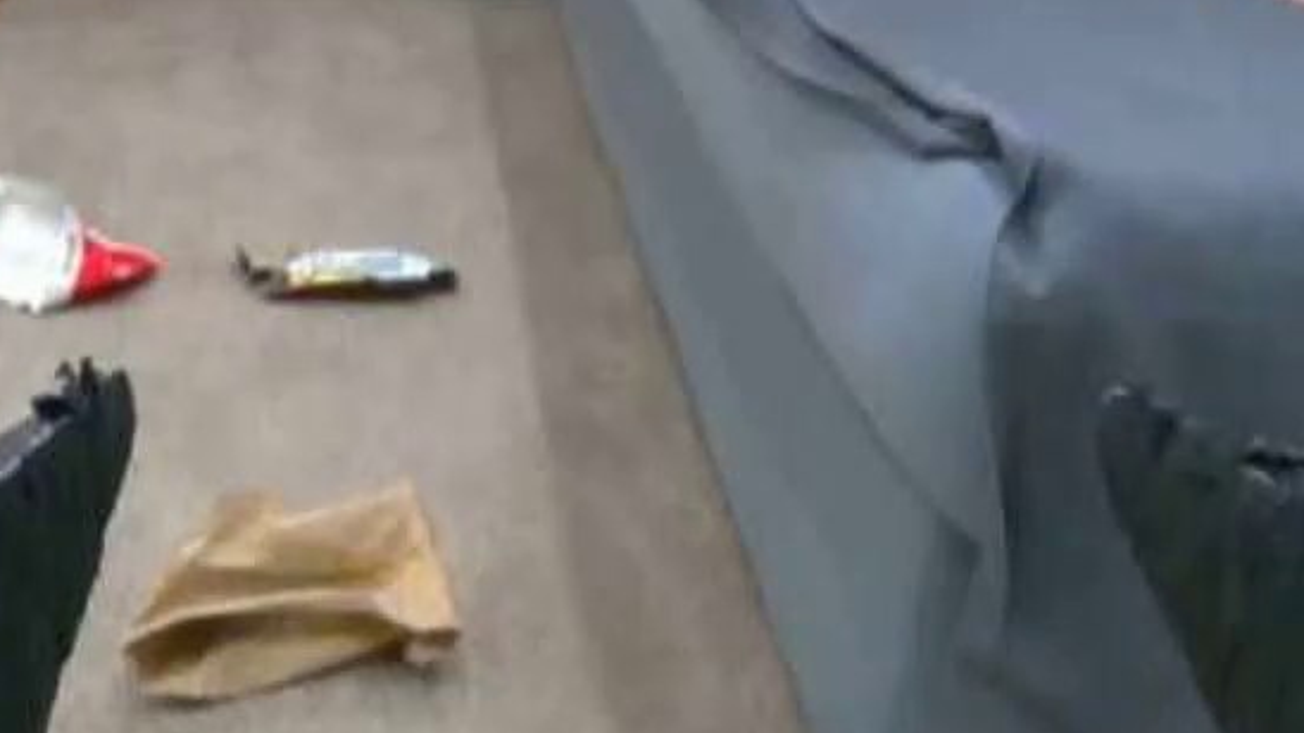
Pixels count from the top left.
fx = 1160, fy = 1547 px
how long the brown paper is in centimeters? 17.1 centimeters
